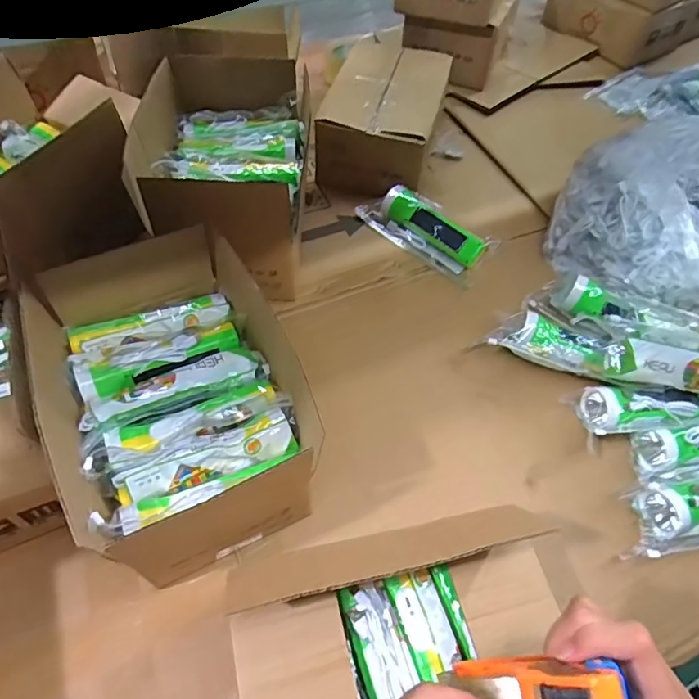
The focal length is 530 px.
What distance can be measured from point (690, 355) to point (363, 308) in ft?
1.372

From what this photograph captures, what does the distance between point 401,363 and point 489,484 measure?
192 millimetres

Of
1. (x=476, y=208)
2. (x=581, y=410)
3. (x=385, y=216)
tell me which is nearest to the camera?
(x=581, y=410)

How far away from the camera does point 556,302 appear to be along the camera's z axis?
0.770m

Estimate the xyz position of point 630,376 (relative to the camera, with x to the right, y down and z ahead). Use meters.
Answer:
(0.342, 0.032, 0.644)

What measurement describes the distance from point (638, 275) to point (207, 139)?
658mm

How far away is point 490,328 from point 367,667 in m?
0.452

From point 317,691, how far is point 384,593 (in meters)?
0.091

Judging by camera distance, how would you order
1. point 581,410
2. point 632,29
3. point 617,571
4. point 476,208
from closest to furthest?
point 617,571 → point 581,410 → point 476,208 → point 632,29

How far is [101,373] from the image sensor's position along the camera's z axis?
0.534 metres

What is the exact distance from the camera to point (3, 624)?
0.517m

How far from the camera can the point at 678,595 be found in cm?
56.9

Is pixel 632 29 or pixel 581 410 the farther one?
pixel 632 29

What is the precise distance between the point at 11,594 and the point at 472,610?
449 millimetres

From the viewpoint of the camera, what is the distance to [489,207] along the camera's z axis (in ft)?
3.164

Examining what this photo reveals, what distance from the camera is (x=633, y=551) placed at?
1.903ft

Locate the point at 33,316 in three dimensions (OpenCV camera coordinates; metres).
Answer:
(-0.293, -0.031, 0.492)

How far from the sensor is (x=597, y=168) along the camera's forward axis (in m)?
0.814

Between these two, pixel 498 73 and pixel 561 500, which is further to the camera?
pixel 498 73

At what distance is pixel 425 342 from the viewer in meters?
0.733

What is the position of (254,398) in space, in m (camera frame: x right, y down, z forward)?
(-0.097, 0.049, 0.538)

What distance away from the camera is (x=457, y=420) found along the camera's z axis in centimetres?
67.0

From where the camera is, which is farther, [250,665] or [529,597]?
[529,597]
